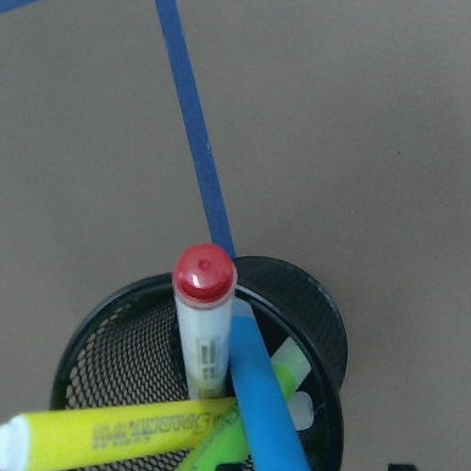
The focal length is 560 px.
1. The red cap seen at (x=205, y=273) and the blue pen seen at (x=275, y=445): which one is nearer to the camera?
the red cap
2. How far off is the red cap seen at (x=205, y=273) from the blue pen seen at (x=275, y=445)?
63 mm
